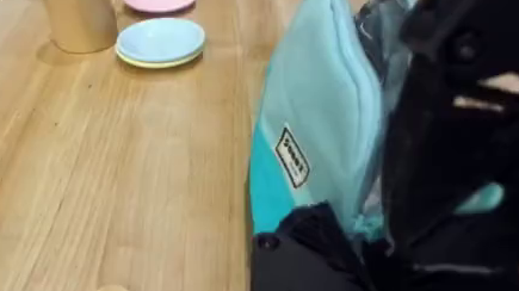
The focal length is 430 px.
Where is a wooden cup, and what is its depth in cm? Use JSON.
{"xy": [79, 6], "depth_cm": 37.3}
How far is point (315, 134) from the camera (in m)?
0.17
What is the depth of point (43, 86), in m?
0.36
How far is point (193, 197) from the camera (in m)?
0.28
